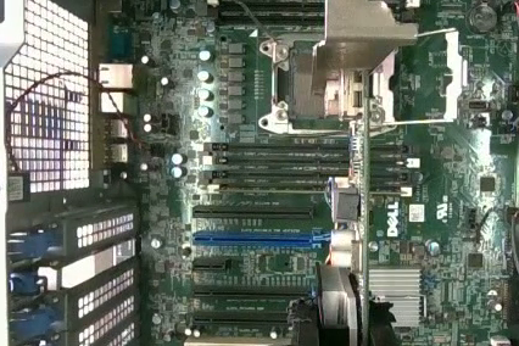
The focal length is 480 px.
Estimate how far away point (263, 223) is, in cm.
36.0
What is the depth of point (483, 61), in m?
0.354
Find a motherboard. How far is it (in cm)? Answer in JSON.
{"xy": [247, 161], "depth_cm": 35.6}
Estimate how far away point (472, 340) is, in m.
0.362
